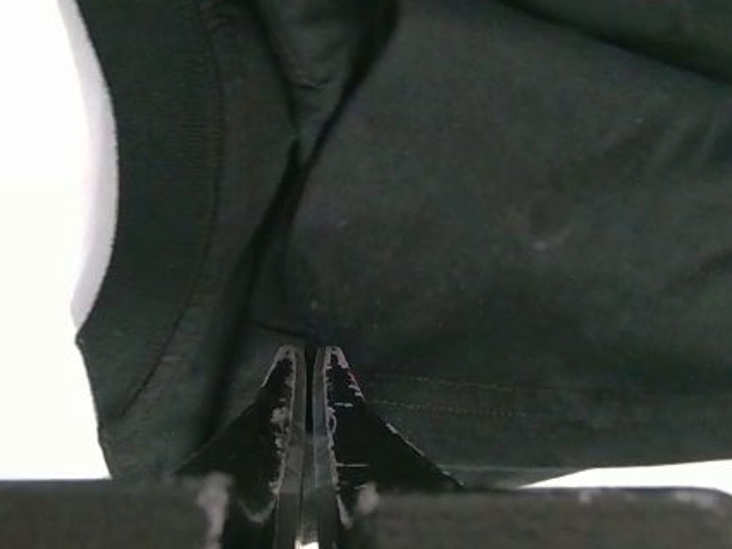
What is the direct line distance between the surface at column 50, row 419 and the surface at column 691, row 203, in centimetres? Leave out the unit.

19.3

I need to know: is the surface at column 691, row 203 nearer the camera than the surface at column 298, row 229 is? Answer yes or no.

No

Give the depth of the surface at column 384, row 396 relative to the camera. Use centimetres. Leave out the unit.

19.9

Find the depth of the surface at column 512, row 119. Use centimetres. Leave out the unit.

16.7

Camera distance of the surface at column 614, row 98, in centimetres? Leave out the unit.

17.5

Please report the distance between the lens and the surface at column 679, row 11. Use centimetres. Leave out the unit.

17.4

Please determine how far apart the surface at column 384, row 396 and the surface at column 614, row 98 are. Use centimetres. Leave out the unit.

10.2

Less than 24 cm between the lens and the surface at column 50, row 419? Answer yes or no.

Yes

